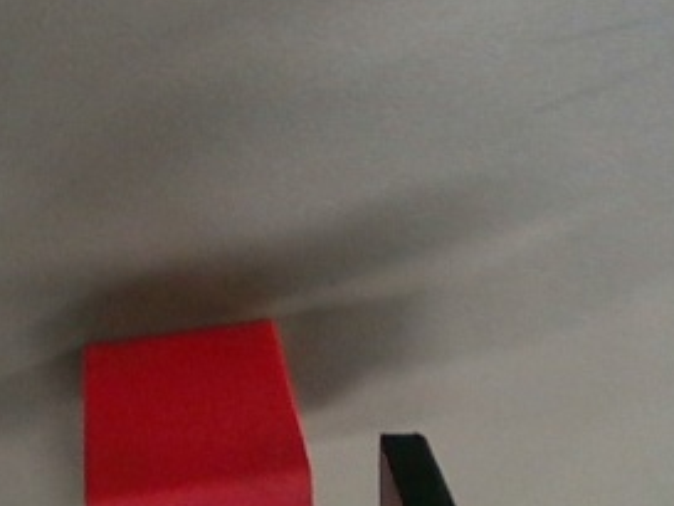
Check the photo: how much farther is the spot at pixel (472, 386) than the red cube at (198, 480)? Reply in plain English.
The spot at pixel (472, 386) sits deeper in the scene than the red cube at (198, 480), by 5.2 centimeters.

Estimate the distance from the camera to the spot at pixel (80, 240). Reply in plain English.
Looking through the camera, the spot at pixel (80, 240) is about 16.0 centimeters away.

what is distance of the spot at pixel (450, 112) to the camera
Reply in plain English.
Along the camera's viewing axis, the spot at pixel (450, 112) is 16.0 centimeters out.

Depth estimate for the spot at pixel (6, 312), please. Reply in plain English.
The range from the camera to the spot at pixel (6, 312) is 16.5 centimeters.

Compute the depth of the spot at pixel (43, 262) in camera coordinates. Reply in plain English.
The z-distance from the camera to the spot at pixel (43, 262) is 16.0 centimeters.

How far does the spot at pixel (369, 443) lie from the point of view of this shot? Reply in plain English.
The spot at pixel (369, 443) sits 20.5 centimeters from the camera.

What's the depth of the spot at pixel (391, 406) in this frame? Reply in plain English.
From the viewpoint of this photo, the spot at pixel (391, 406) is 20.0 centimeters away.

